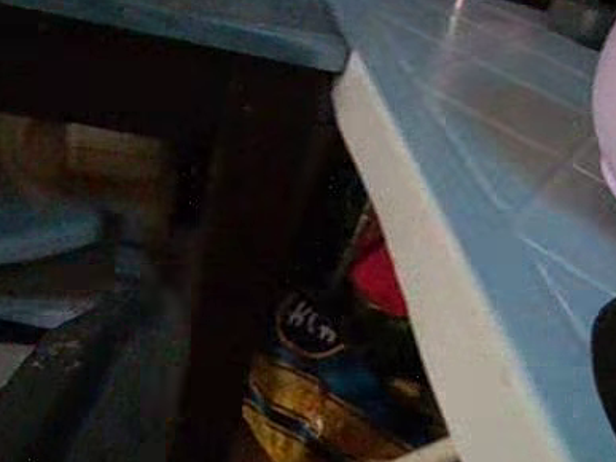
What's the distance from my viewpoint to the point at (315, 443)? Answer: Around 0.841 metres.
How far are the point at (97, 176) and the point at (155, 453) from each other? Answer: Around 0.949 metres.
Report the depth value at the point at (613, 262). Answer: Around 0.241 metres.
